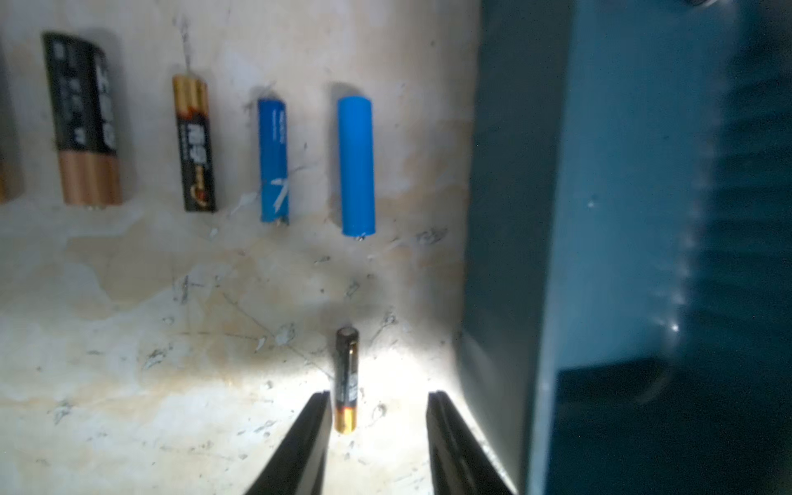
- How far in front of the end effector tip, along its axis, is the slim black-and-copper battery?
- 20 mm
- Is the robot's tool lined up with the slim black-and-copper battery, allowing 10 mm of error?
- Nope
